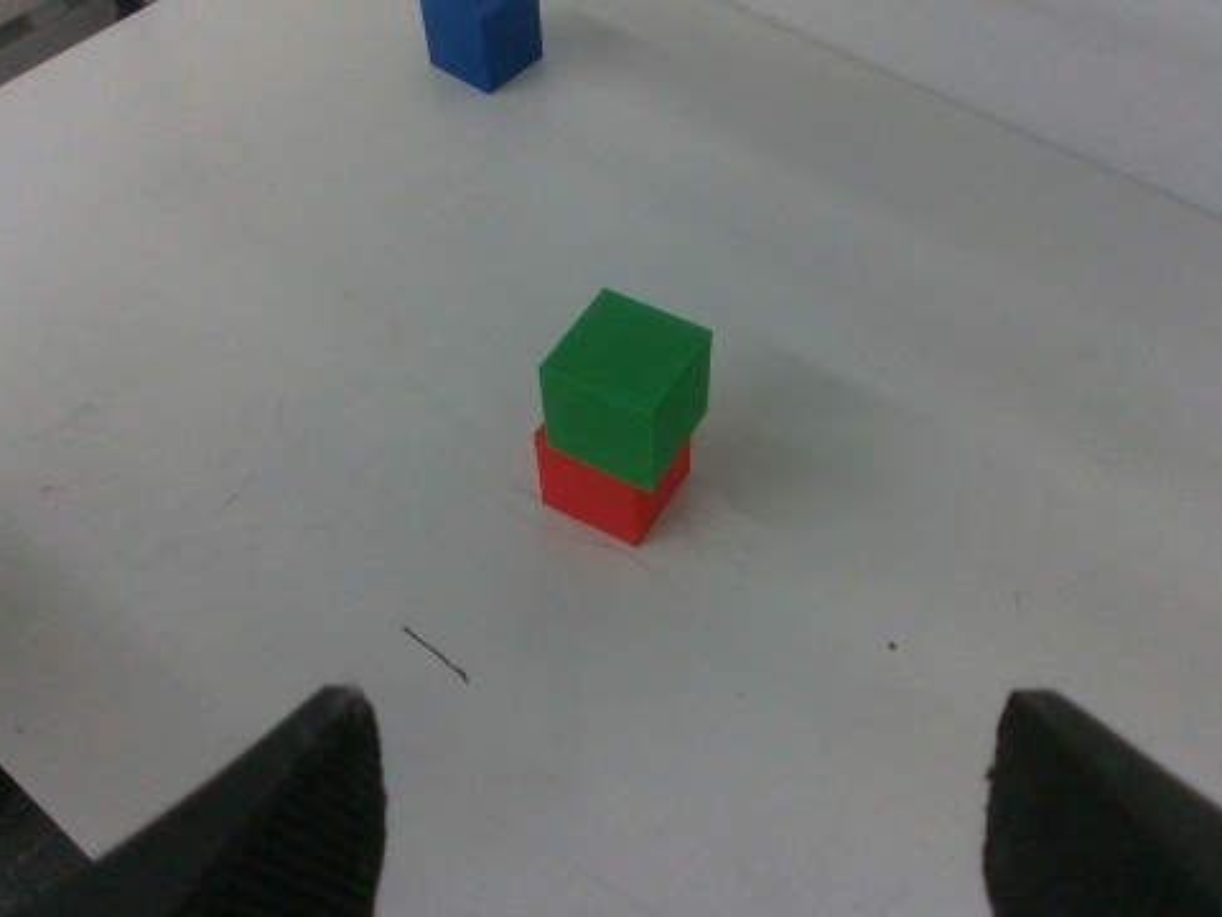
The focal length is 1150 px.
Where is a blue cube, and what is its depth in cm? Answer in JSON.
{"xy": [467, 54], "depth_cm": 69.4}
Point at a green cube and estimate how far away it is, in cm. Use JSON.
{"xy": [625, 368], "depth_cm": 44.3}
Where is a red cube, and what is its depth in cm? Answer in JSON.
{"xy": [604, 500], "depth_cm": 49.5}
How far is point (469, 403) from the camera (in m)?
0.560
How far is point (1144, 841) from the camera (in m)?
0.088
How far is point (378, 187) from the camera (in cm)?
65.7
